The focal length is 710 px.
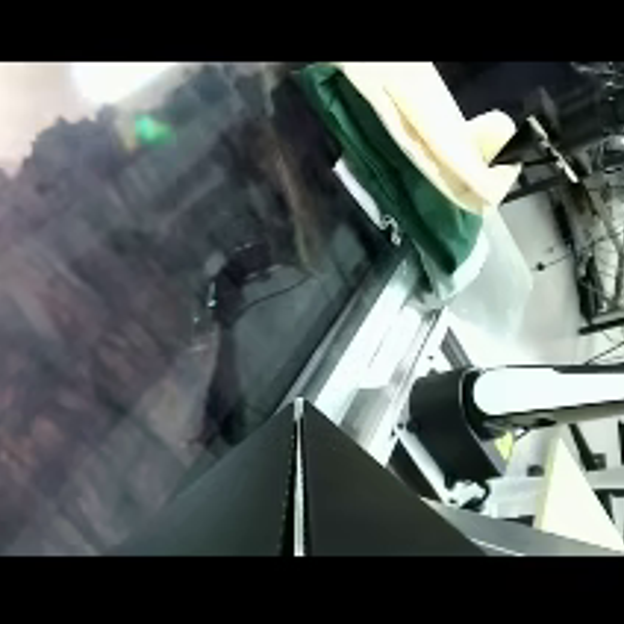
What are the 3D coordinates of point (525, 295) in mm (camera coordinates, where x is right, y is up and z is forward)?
(378, 29, 1264)

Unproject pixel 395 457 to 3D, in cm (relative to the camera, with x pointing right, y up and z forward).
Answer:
(9.7, -16.9, 81.9)

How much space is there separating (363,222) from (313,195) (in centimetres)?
10.0

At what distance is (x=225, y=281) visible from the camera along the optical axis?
69.4cm

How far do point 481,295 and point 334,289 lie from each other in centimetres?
37.5

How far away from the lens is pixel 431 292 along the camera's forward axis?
1000 mm

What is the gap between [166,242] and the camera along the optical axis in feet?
2.120

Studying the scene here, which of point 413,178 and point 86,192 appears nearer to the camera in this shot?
point 86,192

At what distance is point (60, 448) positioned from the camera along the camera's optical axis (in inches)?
20.46

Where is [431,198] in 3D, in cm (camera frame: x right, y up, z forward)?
(15.4, 14.6, 91.8)

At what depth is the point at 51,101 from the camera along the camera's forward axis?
0.586 m

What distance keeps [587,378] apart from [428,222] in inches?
11.76

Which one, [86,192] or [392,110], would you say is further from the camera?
[392,110]

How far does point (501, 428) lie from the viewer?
807 mm

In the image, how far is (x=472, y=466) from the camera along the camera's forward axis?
2.721ft

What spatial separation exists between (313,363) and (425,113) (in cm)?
31.7

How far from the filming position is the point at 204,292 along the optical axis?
26.36 inches

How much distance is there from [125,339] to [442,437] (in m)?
0.409

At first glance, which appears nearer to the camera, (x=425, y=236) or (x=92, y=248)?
(x=92, y=248)

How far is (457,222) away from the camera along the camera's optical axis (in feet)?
3.098

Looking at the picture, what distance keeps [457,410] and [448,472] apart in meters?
0.101
